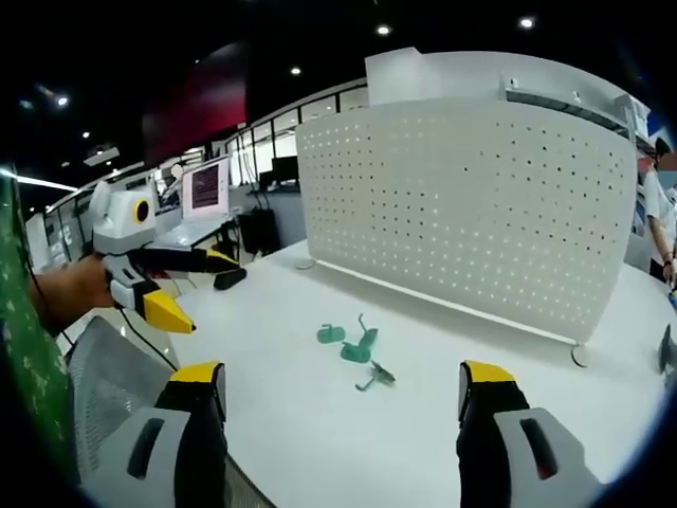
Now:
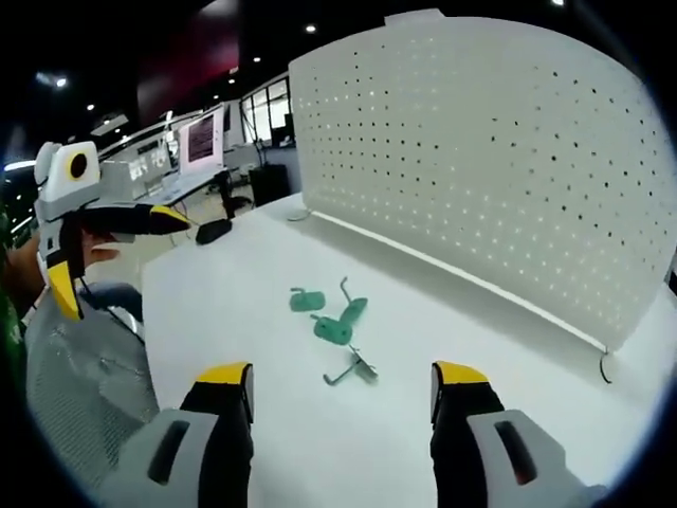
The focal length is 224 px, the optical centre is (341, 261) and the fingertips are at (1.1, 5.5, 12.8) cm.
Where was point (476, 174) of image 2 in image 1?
[460, 214]
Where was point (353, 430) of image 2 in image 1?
[384, 420]
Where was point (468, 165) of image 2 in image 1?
[451, 209]
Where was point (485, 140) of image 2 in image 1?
[464, 187]
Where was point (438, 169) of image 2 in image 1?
[426, 216]
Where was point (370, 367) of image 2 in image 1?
[390, 374]
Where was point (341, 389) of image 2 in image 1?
[369, 394]
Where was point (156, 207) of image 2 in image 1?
[210, 252]
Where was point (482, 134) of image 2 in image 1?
[463, 183]
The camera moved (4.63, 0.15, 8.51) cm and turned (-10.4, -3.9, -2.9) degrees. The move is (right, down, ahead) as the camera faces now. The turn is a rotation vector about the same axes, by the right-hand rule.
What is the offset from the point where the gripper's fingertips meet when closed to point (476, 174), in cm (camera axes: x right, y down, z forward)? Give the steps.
In image 1: (460, 214)
Lens distortion: too large to triangulate
Depth by eye ≈ 22.2 cm
Right of the camera ≈ 16.4 cm
Down from the camera ≈ -10.7 cm
Offset = (right, down, depth) − fingertips = (16.4, -10.7, 22.2) − (1.1, 5.5, 12.8) = (15.3, -16.2, 9.4) cm
Is that point where the fingertips would close? no
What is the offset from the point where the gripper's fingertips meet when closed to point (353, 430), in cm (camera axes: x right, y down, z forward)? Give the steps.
In image 1: (384, 420)
Lens distortion: noticeable, but triangulation still works here
Without the rotation = (384, 420) rotated by (10.4, 3.9, 2.9) degrees = (388, 369)
Shift in y = 369 − 430 = -61 px
Pixels from centre = 369 − 261 = 108 px
Depth = (focal length × move down − pixels from centre × move ahead) / shift = (224 × 0.15 − 108 × 8.51) / (-61) = (33.6 − 919.08) / (-61) = -885.48 / (-61) = 14.5 cm
Right of the camera ≈ 1.0 cm
Down from the camera ≈ 13.7 cm
Offset = (right, down, depth) − fingertips = (1.0, 13.7, 14.5) − (1.1, 5.5, 12.8) = (-0.1, 8.2, 1.7) cm
Is that point where the fingertips would close? no
